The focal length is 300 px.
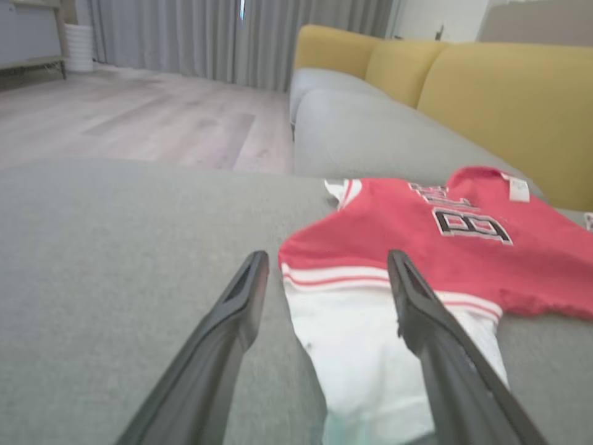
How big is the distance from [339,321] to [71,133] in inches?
67.47

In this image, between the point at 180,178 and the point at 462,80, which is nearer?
the point at 180,178

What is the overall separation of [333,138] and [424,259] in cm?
55.6

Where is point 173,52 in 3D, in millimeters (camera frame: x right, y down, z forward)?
(-1260, -1758, 3268)

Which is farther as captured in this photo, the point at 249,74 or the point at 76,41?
the point at 249,74

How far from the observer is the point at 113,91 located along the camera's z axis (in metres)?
2.267

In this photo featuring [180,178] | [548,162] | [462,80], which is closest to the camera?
[180,178]

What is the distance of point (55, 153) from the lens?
4.080 feet

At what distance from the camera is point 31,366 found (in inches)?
5.87

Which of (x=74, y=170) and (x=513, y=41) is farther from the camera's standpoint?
(x=513, y=41)

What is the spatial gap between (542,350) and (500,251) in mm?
86

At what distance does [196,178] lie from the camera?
35.9cm

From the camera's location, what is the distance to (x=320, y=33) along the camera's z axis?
97.32 inches

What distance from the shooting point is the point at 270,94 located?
3091mm

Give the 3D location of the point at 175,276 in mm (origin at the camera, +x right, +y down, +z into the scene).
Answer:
(-81, 37, 209)

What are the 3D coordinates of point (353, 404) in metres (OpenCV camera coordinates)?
(0.027, 0.086, 0.136)

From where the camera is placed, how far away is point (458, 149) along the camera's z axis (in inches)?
28.93

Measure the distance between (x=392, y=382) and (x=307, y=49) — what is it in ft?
9.246

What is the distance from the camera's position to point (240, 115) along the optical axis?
2.202 meters

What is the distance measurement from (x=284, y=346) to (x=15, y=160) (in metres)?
1.430

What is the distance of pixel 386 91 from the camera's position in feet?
6.408

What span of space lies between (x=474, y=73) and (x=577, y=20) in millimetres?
393

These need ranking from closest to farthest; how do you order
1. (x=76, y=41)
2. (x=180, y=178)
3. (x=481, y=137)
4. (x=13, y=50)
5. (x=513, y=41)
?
(x=180, y=178) < (x=481, y=137) < (x=513, y=41) < (x=13, y=50) < (x=76, y=41)
